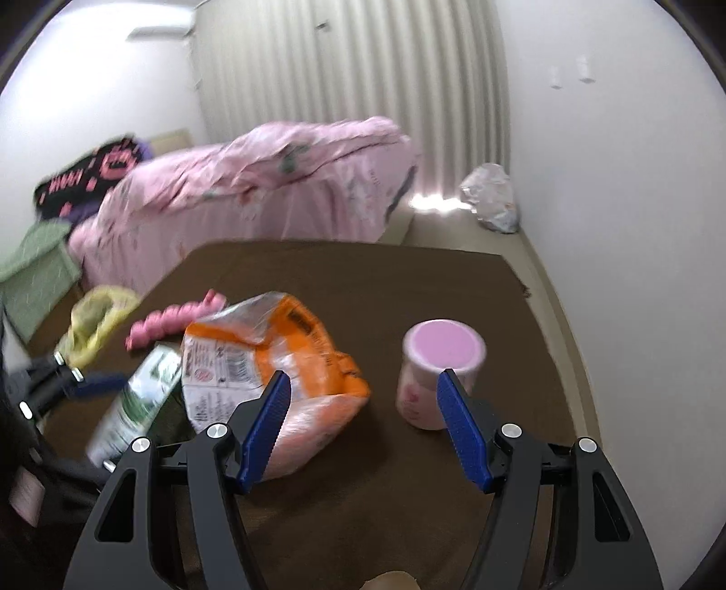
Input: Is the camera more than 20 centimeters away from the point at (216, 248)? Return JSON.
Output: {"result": true}
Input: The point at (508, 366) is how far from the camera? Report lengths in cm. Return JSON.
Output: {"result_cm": 22.8}
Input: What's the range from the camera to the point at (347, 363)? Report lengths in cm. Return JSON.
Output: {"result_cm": 19.5}
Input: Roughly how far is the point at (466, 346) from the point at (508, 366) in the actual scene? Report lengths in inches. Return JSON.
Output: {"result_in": 3.9}
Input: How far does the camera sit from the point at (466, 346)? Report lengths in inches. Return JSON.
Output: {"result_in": 6.5}
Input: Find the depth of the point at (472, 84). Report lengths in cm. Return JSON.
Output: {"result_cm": 144.4}
